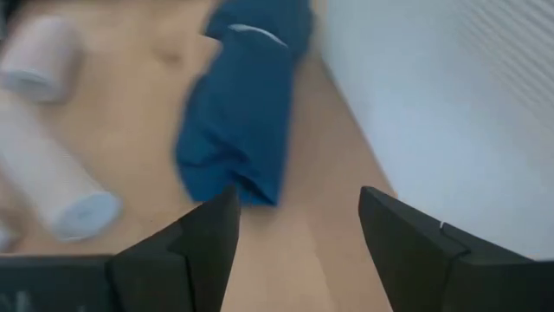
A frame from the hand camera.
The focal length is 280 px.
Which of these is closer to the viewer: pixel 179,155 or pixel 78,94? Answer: pixel 179,155
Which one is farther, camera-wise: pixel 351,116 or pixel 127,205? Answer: pixel 351,116
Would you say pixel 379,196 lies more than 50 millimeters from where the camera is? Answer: yes
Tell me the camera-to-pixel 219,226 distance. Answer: 77 millimeters
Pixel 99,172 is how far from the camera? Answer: 265 millimeters
